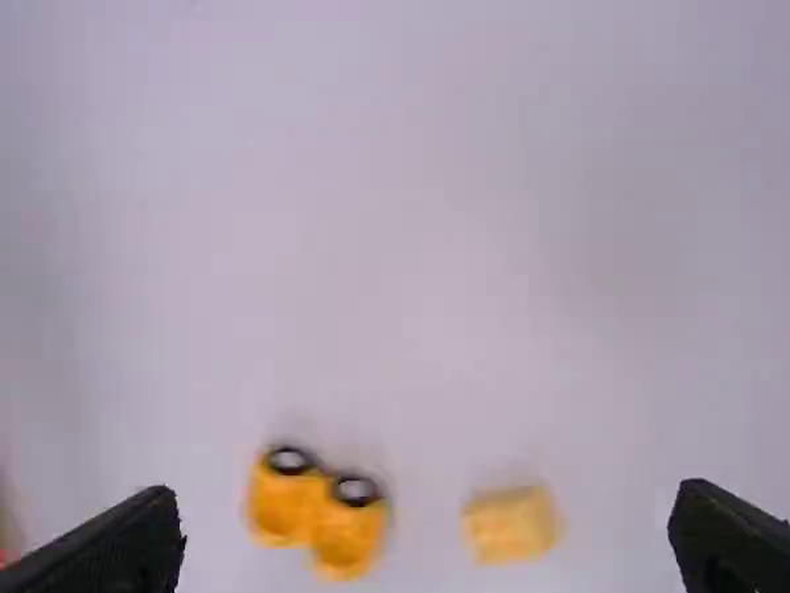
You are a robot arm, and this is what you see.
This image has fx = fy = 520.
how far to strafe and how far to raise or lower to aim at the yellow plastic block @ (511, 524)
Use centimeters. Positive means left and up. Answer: [-4.7, -15.3]
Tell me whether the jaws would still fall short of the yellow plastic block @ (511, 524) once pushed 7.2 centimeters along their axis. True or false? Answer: True.
